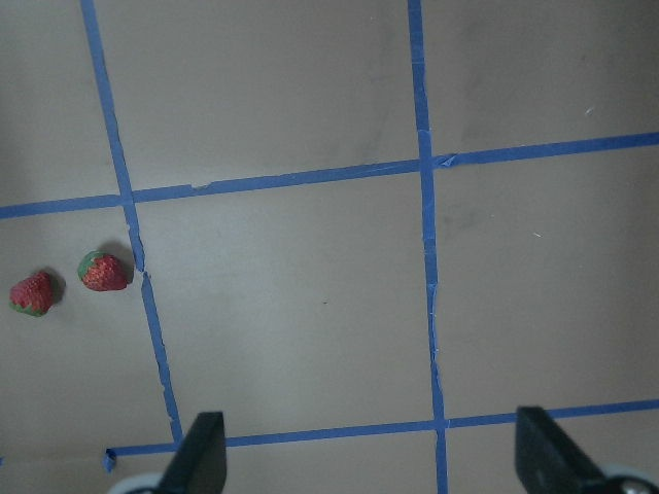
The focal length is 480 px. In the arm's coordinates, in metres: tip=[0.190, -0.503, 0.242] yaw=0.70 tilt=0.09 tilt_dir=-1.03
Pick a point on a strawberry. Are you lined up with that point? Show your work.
Strawberry: at (31, 295)
Spot straight below the gripper: (352, 263)
Gap right in the image ≈ -0.258 m
Gap up in the image ≈ -0.016 m
Image right, in the arm's axes = (cos(yaw), sin(yaw)) = (cos(0.70), sin(0.70)) = (0.765, 0.644)
Image up, in the arm's axes = (-sin(yaw), cos(yaw)) = (-0.644, 0.765)
Move = gap right × image right + gap up × image up = -0.258 × (0.765, 0.644) + (-0.016) × (-0.644, 0.765) = (-0.187, -0.178) m
Target = tip + move = (0.190, -0.503) + (-0.187, -0.178) = (0.003, -0.681) m
Distance to move = √((-0.187)² + (-0.178)²) = 0.258 m
Lined up (within 0.02 m)? 0.258 ≥ 0.02, so no
